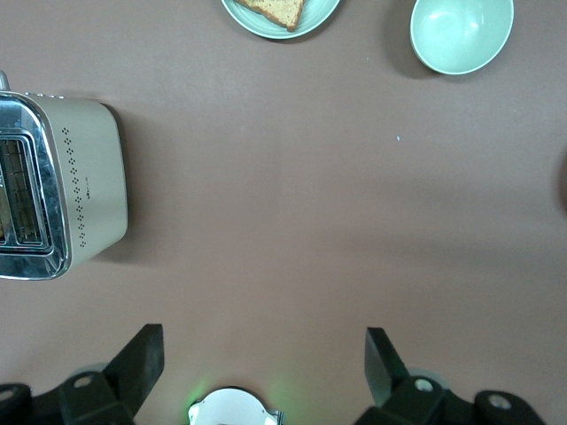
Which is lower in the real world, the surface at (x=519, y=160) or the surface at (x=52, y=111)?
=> surface at (x=519, y=160)
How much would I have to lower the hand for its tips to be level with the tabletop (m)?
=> 0.443
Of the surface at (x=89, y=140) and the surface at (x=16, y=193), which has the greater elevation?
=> surface at (x=16, y=193)
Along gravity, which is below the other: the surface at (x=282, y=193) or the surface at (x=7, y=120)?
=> surface at (x=282, y=193)
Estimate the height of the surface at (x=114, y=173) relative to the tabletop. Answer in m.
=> 0.050
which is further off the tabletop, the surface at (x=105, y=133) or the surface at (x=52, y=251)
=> surface at (x=52, y=251)
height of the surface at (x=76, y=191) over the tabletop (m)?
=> 0.146
